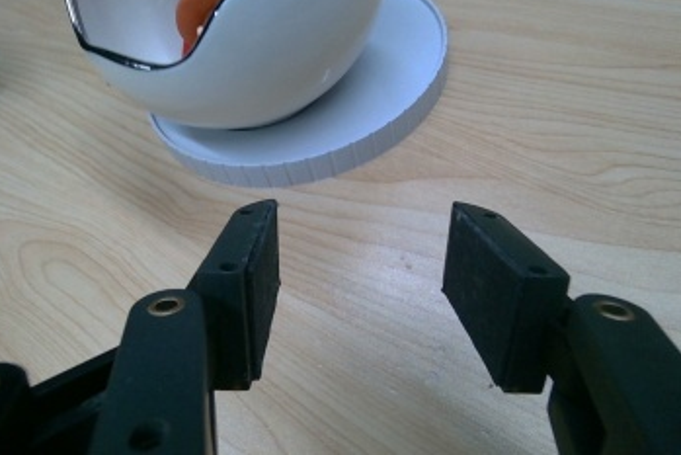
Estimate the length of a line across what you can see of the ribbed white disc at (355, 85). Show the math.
True size ≈ 14.2 cm
Opposite edges: (198, 172), (446, 36)
Apparent size = √((446 - 198)² + (172 - 36)²) = 283 px
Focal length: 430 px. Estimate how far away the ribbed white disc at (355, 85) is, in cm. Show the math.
Depth = focal length × true size / apparent size = 430 × 14.2 / 283 = 21.6 cm
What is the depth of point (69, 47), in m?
0.318
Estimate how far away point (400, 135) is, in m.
0.198
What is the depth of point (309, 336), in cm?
15.4
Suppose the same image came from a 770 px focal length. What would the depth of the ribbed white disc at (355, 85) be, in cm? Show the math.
Depth = focal length × true size / apparent size = 770 × 14.2 / 283 = 38.6 cm
